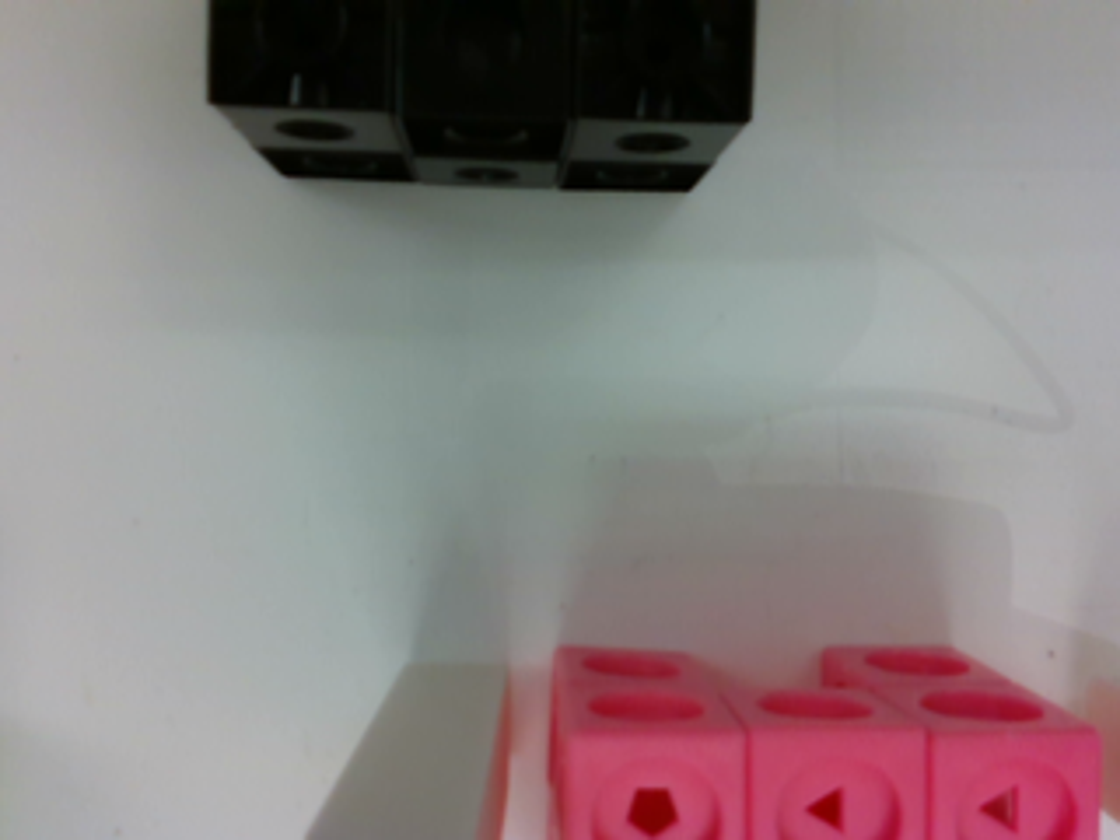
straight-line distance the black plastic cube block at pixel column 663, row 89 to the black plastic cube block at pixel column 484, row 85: 0.8 in
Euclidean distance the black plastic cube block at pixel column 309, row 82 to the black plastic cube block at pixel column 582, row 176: 1.6 in
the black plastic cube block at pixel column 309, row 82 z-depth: 4.5 in
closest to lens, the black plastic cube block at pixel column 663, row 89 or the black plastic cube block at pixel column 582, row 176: The black plastic cube block at pixel column 663, row 89
